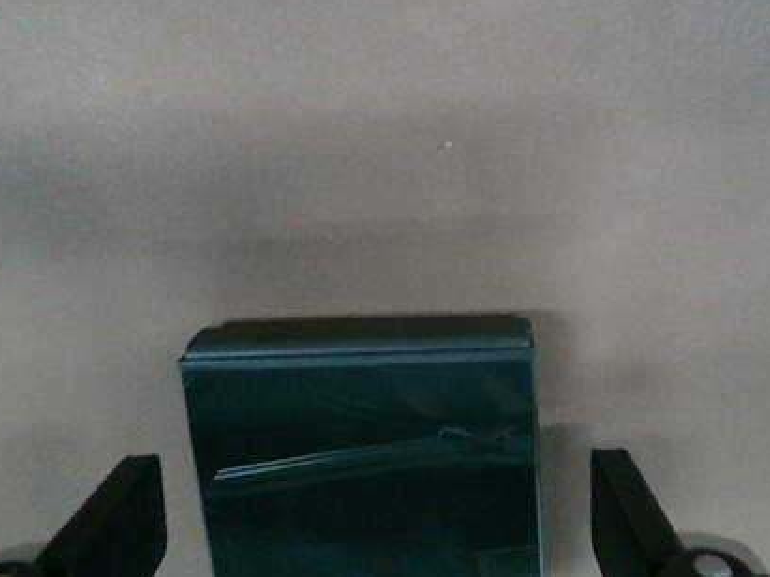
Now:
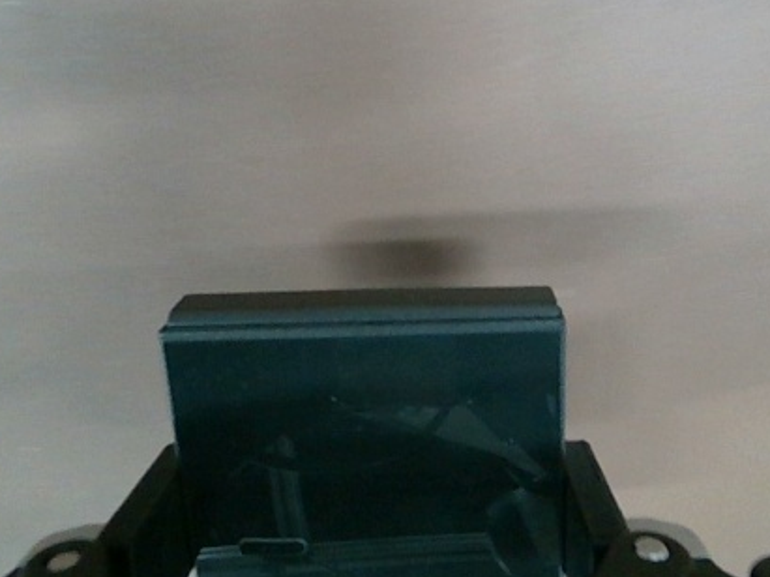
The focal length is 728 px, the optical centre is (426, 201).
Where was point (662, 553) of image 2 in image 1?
on the gripper
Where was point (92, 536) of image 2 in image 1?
on the gripper
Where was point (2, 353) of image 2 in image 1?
out of view
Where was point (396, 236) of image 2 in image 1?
out of view
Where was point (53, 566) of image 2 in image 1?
on the gripper
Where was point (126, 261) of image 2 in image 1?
out of view
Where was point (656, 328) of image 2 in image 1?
out of view
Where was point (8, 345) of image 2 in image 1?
out of view
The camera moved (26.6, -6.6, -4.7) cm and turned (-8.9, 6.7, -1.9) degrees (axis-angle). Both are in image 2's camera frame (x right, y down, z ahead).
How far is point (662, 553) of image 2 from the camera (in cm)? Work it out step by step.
In image 1: it moves with the camera, so can't triangulate
Depth ≈ 10.6 cm
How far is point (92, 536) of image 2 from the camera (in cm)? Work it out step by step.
In image 1: it moves with the camera, so can't triangulate
Depth ≈ 12.0 cm
